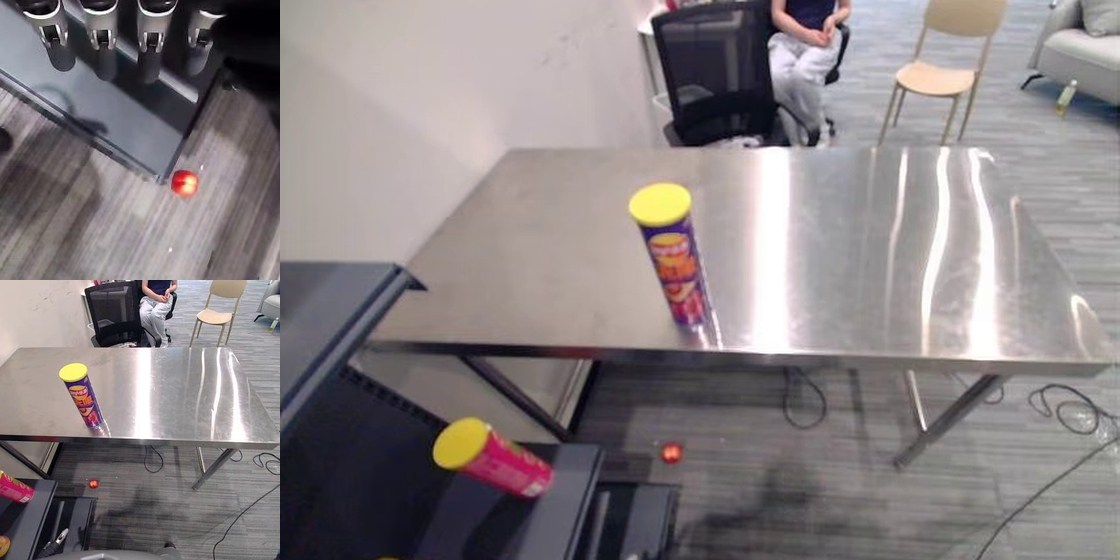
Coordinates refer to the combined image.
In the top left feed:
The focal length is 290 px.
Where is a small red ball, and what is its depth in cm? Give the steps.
Pixel: (185, 182)
Edge pixels: (170, 184), (199, 184)
Apparent size = 199 - 170 = 29 px
Real size ≈ 6.4 cm
Distance = focal length × real size / apparent size = 290 × 6.4 / 29 = 64.0 cm
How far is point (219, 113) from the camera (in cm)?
74.5
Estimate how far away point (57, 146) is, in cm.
60.0
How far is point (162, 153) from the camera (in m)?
0.526
